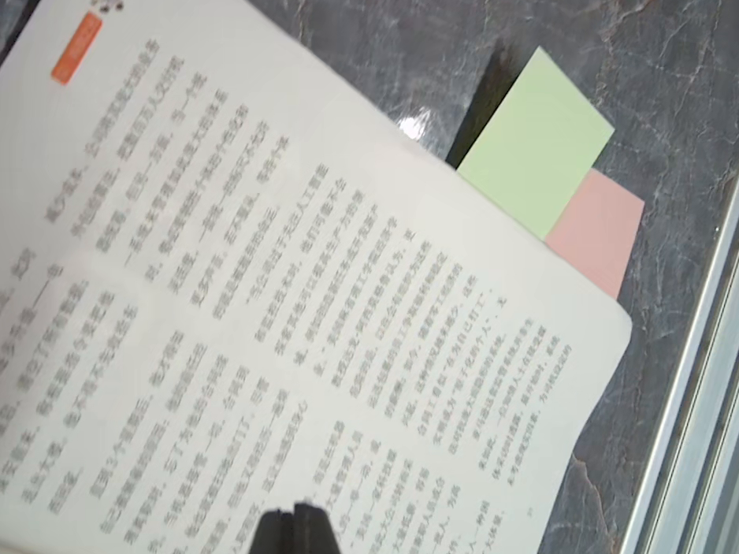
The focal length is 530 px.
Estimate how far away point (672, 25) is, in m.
0.25
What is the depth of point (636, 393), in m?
0.25
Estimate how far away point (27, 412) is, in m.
0.16
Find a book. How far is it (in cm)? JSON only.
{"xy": [191, 310], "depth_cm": 17.4}
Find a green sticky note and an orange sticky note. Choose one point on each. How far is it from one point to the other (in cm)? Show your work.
Green sticky note: at (538, 146), depth: about 21.2 cm
Orange sticky note: at (591, 239), depth: about 23.5 cm
Gap across the image: about 4.9 cm
Depth gap = 23.5 - 21.2 = 2.3 cm
Total distance = sqrt(gap across the image^2 + depth gap^2) = sqrt(4.9^2 + 2.3^2) = 5.4 cm
